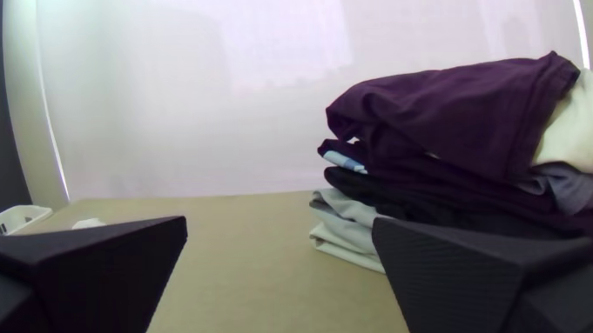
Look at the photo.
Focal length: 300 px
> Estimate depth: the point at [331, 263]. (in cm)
34.4
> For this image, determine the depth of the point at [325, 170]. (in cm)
38.5
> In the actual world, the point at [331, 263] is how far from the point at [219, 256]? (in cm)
15.9
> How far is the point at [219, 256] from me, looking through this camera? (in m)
0.399
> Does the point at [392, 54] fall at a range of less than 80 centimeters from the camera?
yep
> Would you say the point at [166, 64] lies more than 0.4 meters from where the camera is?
yep
